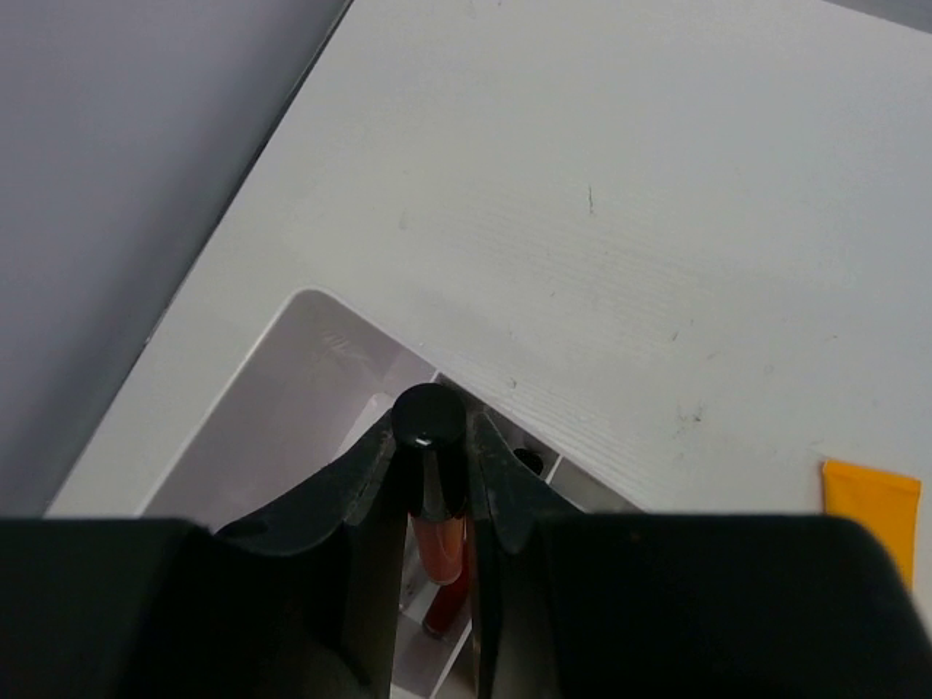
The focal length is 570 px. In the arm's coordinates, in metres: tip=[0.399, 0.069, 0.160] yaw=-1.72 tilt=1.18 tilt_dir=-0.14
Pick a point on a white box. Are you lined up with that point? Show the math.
White box: at (275, 423)
Spot straight below the gripper: (439, 423)
Offset right in the image ≈ -0.059 m
Offset up in the image ≈ 0.008 m
Image right, in the arm's axes = (cos(yaw), sin(yaw)) = (cos(-1.72), sin(-1.72)) = (-0.149, -0.989)
Image up, in the arm's axes = (-sin(yaw), cos(yaw)) = (0.989, -0.149)
Move = offset right × image right + offset up × image up = -0.059 × (-0.149, -0.989) + 0.008 × (0.989, -0.149) = (0.017, 0.057) m
Target = tip + move = (0.399, 0.069) + (0.017, 0.057) = (0.416, 0.126) m
Distance to move = √(0.017² + 0.057²) = 0.059 m
Lined up (within 0.02 m)? 0.059 ≥ 0.02, so no
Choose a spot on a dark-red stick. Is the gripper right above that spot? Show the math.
Dark-red stick: at (447, 606)
Spot straight below the gripper: (439, 423)
Offset right in the image ≈ -0.002 m
Offset up in the image ≈ -0.059 m
Image right, in the arm's axes = (cos(yaw), sin(yaw)) = (cos(-1.72), sin(-1.72)) = (-0.149, -0.989)
Image up, in the arm's axes = (-sin(yaw), cos(yaw)) = (0.989, -0.149)
Move = offset right × image right + offset up × image up = -0.002 × (-0.149, -0.989) + (-0.059) × (0.989, -0.149) = (-0.058, 0.011) m
Target = tip + move = (0.399, 0.069) + (-0.058, 0.011) = (0.341, 0.080) m
Distance to move = √((-0.058)² + 0.011²) = 0.059 m
Lined up (within 0.02 m)? 0.059 ≥ 0.02, so no
